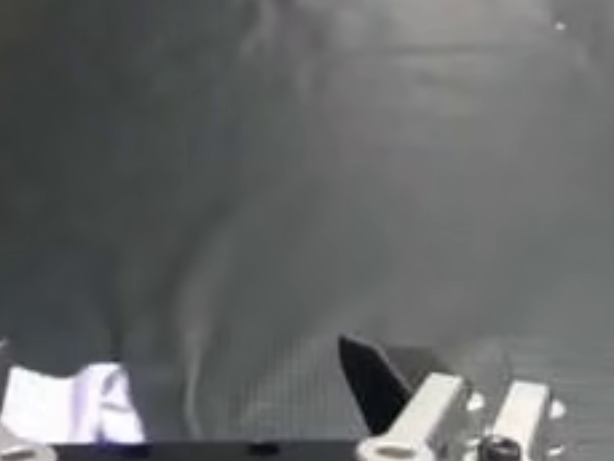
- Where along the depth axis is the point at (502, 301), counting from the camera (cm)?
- 32.5 cm
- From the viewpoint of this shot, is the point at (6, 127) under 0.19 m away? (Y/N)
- N
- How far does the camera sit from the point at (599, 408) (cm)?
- 29.4 cm
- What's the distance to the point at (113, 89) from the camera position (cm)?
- 42.4 cm
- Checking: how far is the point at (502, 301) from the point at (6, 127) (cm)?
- 23.5 cm
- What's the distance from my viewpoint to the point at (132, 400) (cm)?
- 29.5 cm
